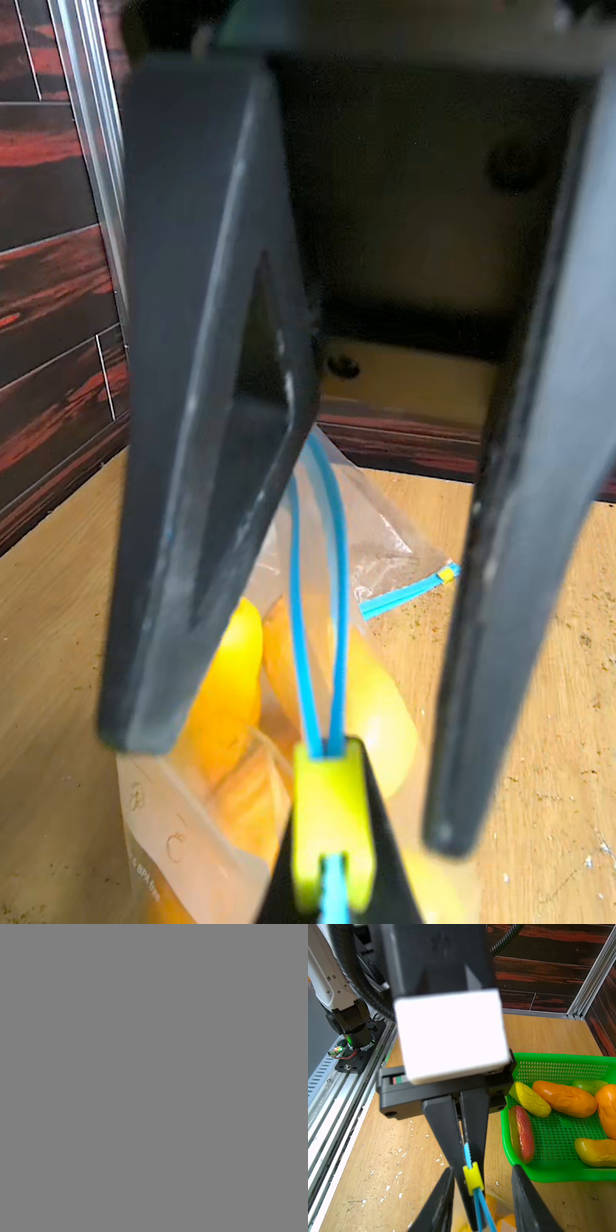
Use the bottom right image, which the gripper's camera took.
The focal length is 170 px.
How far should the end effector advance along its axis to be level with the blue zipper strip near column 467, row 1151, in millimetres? ~12 millimetres.
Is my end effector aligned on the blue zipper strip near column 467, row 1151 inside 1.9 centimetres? Yes.
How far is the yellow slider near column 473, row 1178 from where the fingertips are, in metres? ~0.005 metres.
